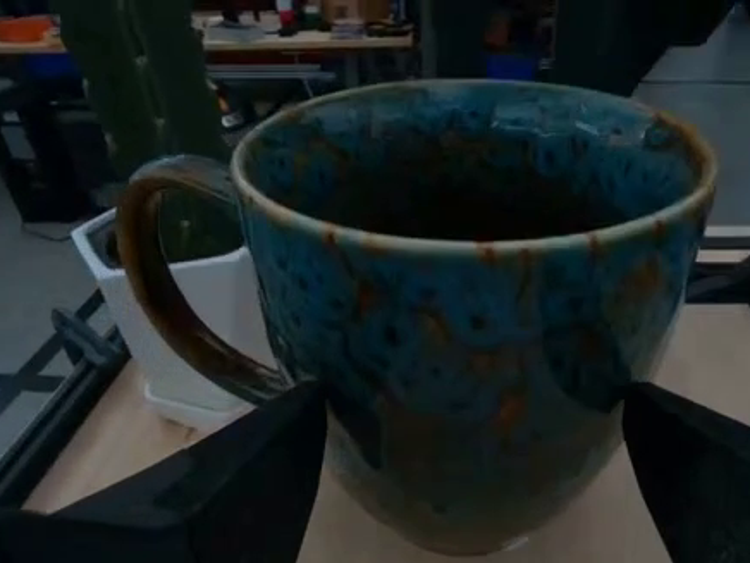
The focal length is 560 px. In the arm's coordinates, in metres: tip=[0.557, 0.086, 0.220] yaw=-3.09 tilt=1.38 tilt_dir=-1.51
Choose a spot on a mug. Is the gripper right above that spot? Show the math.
Mug: at (475, 310)
Going straight down, the gripper lands at: (484, 512)
Error right in the image ≈ -0.003 m
Error up in the image ≈ -0.012 m, ignoring height (the point only appears above the landing spot because of the viewpoint)
Image right, in the arm's axes = (cos(yaw), sin(yaw)) = (cos(-3.09), sin(-3.09)) = (-0.999, -0.052)
Image up, in the arm's axes = (-sin(yaw), cos(yaw)) = (0.052, -0.999)
Move = error right × image right + error up × image up = -0.003 × (-0.999, -0.052) + (-0.012) × (0.052, -0.999) = (0.002, 0.012) m
Goal = tip + move = (0.557, 0.086) + (0.002, 0.012) = (0.559, 0.098) m
Length of the move = √(0.002² + 0.012²) = 0.012 m
Lined up (within 0.02 m)? 0.012 < 0.02, so yes
